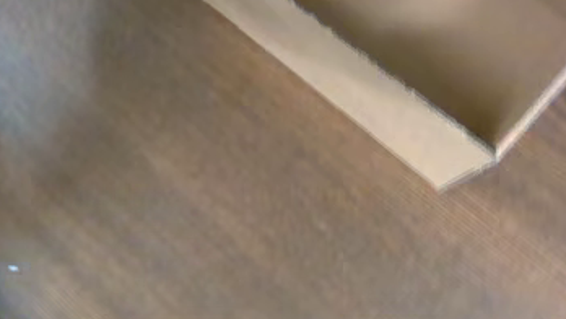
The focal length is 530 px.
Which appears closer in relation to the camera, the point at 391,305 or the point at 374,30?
the point at 391,305

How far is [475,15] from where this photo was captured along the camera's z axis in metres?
0.336

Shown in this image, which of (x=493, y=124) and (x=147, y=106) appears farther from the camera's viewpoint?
(x=147, y=106)

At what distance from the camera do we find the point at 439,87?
0.329 m

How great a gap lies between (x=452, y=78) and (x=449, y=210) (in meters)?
0.080

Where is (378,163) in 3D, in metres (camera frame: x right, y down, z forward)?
(0.056, 0.002, 0.323)

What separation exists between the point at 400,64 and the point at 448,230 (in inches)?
4.09

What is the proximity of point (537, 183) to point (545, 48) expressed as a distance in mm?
82

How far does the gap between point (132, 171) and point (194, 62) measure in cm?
8.1

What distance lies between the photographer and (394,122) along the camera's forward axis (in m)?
0.272

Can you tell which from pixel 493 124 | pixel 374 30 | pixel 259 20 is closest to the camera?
pixel 259 20

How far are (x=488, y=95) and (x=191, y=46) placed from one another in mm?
187

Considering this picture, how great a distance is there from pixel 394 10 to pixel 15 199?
0.897 feet

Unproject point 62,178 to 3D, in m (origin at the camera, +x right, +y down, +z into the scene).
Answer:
(-0.144, 0.012, 0.333)

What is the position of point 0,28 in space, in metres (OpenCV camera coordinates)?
(-0.200, -0.093, 0.356)

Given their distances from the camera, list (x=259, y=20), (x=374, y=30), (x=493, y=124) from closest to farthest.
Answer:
1. (x=259, y=20)
2. (x=493, y=124)
3. (x=374, y=30)

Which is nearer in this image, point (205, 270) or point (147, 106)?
point (205, 270)

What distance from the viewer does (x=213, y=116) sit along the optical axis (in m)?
0.334

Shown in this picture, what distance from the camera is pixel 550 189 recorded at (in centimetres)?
31.4

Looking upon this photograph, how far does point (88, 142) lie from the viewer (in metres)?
0.336

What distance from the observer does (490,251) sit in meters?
0.310

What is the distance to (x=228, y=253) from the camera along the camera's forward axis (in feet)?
1.045

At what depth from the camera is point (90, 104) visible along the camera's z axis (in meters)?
0.341
